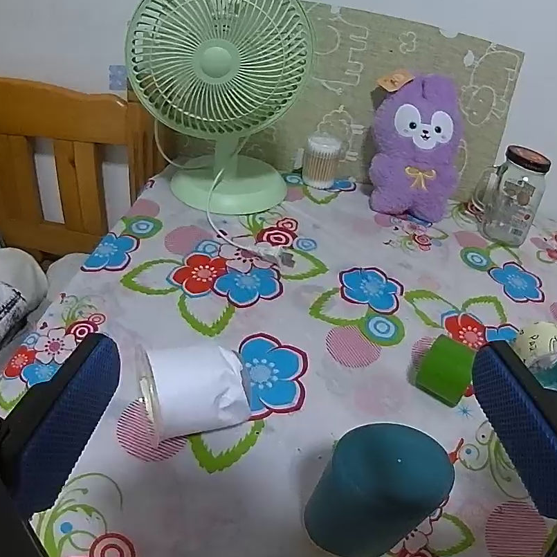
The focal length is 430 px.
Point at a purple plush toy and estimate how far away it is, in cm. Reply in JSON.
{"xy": [418, 148], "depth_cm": 60.3}
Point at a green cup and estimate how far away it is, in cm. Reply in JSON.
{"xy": [445, 369], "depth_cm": 33.0}
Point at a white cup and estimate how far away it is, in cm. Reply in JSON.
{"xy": [193, 390], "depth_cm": 26.3}
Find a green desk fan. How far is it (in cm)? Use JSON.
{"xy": [221, 79], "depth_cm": 45.6}
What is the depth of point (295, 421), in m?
0.316
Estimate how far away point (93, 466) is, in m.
0.247
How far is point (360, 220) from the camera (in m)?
0.622
